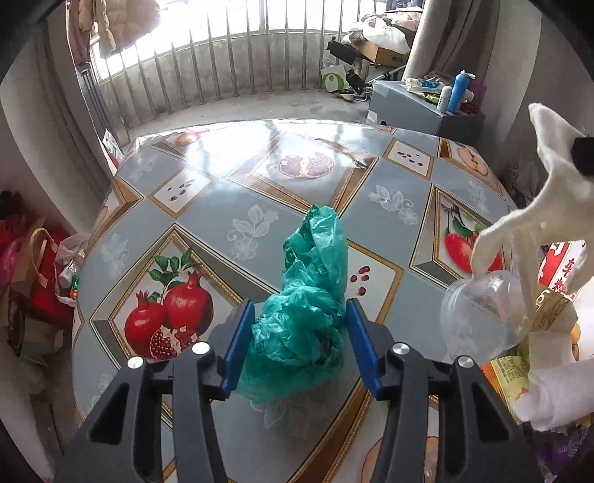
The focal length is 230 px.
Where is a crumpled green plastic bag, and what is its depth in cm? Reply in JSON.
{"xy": [308, 293], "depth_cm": 10.0}
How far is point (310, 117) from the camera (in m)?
1.264
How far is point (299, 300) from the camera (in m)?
0.095
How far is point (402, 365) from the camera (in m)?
0.063
